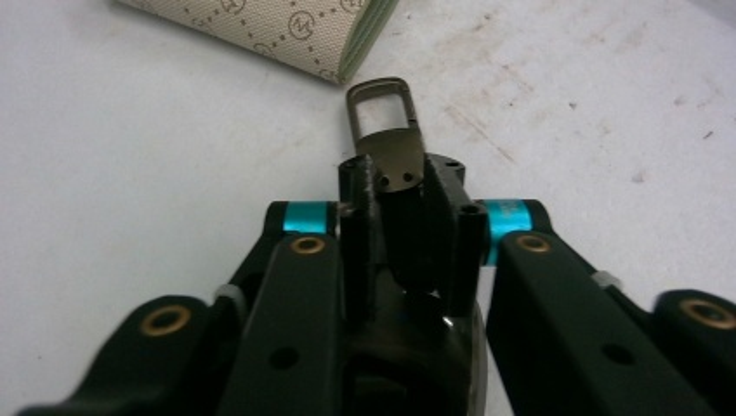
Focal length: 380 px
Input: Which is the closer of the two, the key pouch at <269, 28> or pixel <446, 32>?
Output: the key pouch at <269, 28>
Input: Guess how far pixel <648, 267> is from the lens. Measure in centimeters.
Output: 10.3 cm
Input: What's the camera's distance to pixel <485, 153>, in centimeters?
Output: 11.8 cm
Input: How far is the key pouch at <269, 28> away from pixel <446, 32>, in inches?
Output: 2.5 in
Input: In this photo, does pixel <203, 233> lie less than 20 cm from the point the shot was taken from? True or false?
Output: true
